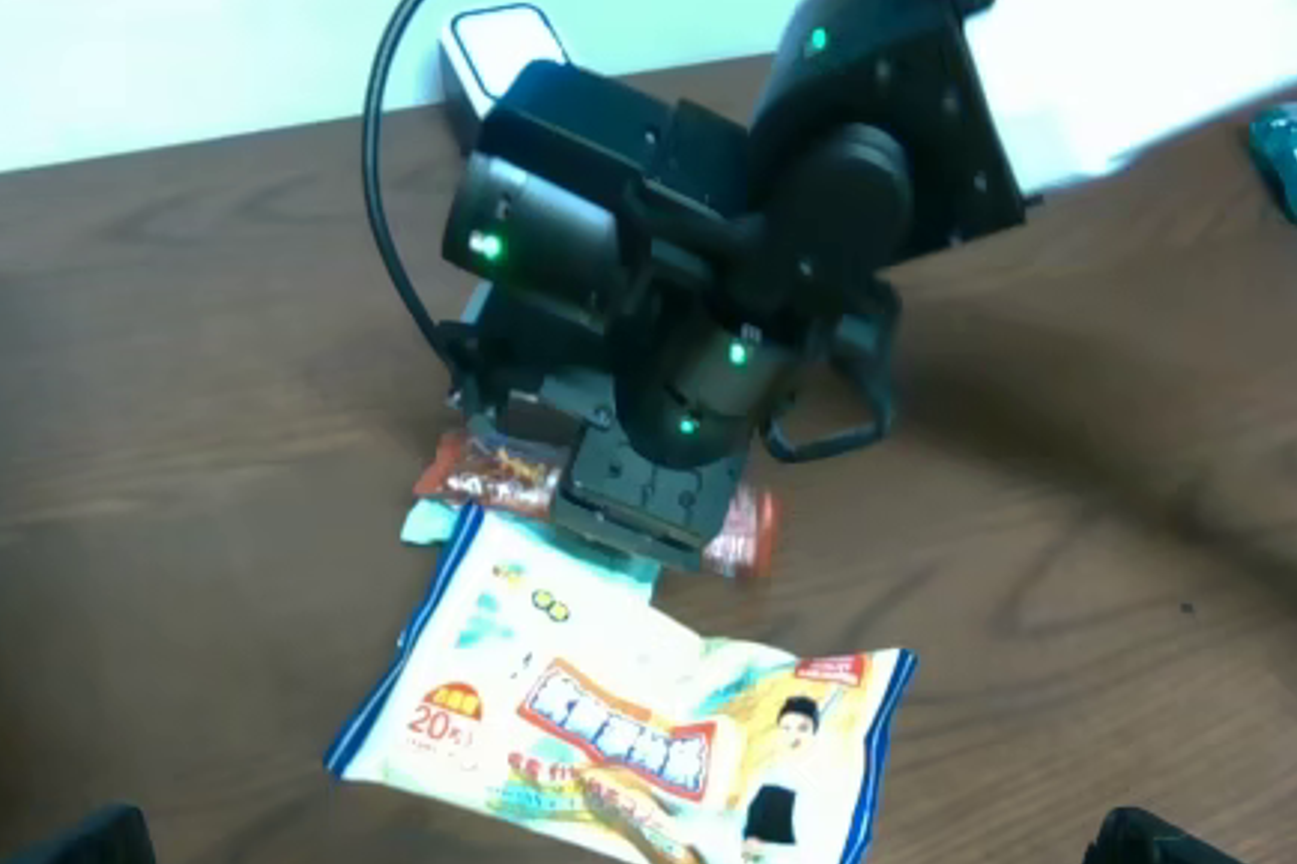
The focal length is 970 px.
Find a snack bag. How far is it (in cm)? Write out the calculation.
Location: (679, 751)
Edges: (411, 622), (868, 821)
Apparent size = √((868 − 411)² + (821 − 622)²) = 498 px
Actual size ≈ 21.0 cm
Distance = focal length × actual size ÷ apparent size = 970 × 21.0 ÷ 498 = 40.9 cm
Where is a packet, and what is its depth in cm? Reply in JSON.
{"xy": [494, 470], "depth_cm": 48.2}
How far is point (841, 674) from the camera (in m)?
0.41
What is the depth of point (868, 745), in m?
0.40
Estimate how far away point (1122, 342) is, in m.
0.64
